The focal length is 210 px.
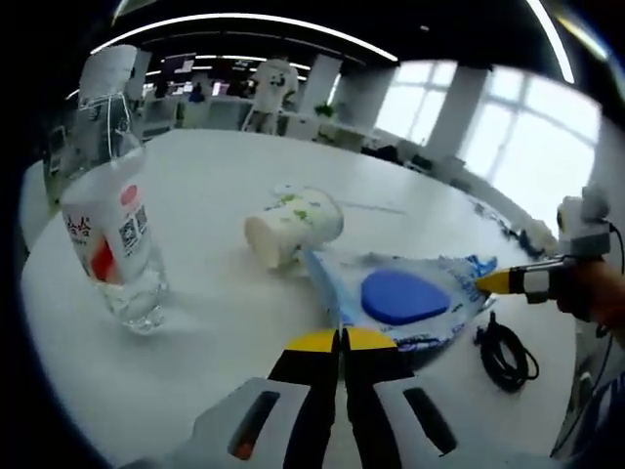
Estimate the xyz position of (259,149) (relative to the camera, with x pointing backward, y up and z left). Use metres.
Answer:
(-0.537, 0.264, 0.213)

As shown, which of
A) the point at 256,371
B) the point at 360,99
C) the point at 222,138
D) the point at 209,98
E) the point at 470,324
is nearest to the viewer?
the point at 256,371

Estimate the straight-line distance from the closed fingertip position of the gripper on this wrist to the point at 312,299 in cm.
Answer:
5.9

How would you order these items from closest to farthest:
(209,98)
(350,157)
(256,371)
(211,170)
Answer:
1. (256,371)
2. (211,170)
3. (350,157)
4. (209,98)

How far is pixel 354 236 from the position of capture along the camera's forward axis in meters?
0.295

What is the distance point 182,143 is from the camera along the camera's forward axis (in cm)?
45.3

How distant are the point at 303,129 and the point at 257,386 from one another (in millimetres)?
3222

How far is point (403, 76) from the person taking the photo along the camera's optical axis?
10.013 feet

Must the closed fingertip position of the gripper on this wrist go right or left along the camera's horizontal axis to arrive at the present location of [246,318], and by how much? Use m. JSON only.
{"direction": "left", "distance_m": 0.065}

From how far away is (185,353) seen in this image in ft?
0.333

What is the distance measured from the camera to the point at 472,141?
201.6 cm

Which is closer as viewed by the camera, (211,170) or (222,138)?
(211,170)

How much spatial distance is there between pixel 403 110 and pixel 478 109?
1.625 meters

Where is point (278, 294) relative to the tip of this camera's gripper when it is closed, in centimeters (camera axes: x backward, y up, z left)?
(-5.1, 0.3, 4.5)

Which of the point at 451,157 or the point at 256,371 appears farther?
the point at 451,157

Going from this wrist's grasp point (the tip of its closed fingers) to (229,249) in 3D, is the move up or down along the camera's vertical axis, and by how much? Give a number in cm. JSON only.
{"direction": "up", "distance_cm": 4.1}

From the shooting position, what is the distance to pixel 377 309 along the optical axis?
0.519ft

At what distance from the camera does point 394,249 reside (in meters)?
0.298

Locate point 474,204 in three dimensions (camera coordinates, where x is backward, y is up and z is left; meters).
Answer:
(-1.009, 0.212, -0.836)

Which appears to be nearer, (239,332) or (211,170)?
(239,332)

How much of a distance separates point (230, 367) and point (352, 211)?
307 mm

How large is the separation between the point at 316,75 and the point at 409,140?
3.403m

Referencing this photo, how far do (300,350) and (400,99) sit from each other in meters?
4.409

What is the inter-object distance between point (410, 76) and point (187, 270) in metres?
4.535

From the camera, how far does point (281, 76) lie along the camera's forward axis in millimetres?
1760

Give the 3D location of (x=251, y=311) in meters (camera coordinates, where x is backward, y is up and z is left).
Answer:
(-0.152, -0.057, 0.066)

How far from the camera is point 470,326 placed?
0.663 feet
